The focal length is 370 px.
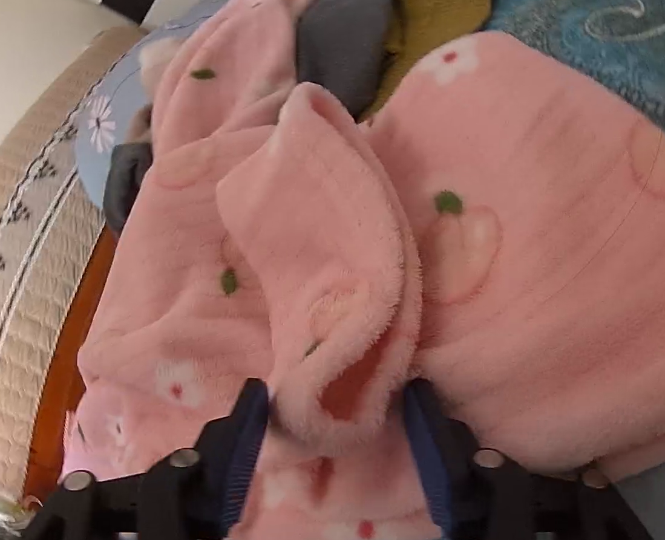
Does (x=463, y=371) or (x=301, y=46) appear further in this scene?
(x=301, y=46)

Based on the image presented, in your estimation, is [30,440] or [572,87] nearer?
[572,87]

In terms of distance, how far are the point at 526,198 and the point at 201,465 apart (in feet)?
0.399

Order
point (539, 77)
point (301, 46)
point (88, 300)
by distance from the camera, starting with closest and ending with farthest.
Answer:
point (539, 77), point (301, 46), point (88, 300)

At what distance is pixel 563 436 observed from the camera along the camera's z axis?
7.5 centimetres

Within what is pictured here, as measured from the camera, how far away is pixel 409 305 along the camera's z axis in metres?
0.111

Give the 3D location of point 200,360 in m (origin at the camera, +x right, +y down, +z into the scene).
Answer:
(-0.062, 0.042, 0.163)

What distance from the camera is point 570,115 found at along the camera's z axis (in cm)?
10.4

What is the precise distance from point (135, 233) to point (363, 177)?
5.83 inches

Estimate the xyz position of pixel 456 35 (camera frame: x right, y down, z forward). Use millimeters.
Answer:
(87, -166, 212)

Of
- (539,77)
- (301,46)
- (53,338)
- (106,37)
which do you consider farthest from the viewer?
(106,37)

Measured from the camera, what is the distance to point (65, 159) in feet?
2.891

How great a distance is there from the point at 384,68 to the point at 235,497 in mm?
285

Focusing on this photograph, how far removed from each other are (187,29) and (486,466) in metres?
0.968

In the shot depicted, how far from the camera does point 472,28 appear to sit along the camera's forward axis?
20.4 centimetres

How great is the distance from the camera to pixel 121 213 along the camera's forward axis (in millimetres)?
270

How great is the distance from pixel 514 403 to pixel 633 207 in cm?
6.7

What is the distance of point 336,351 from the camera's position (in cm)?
10.3

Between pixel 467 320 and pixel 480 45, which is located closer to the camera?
pixel 467 320

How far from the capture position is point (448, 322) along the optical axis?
0.115 m

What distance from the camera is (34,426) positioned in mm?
634

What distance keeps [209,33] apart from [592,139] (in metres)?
0.300

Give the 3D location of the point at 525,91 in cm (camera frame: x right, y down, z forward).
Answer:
(7.6, -7.2, 12.1)
